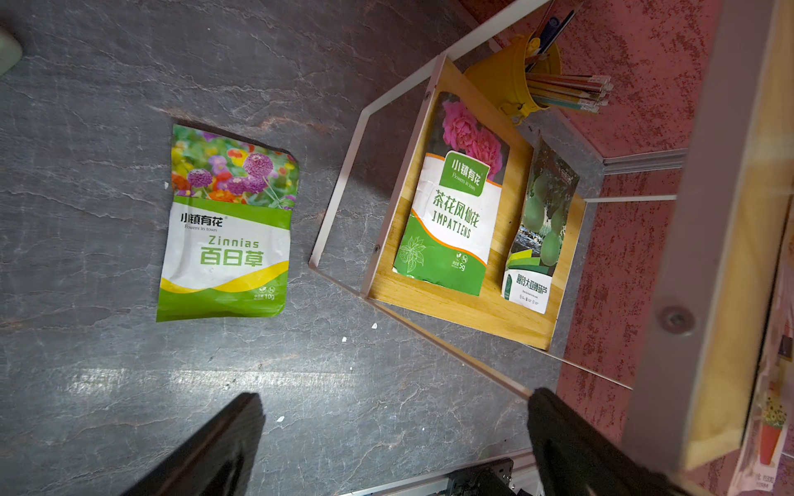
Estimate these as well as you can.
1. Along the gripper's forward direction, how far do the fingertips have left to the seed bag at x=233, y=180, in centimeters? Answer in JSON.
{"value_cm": 22.6}
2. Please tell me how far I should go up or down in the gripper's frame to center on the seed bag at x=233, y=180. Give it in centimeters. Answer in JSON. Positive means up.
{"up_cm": 1.4}
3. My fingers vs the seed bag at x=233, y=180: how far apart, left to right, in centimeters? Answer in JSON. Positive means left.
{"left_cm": 16.8}
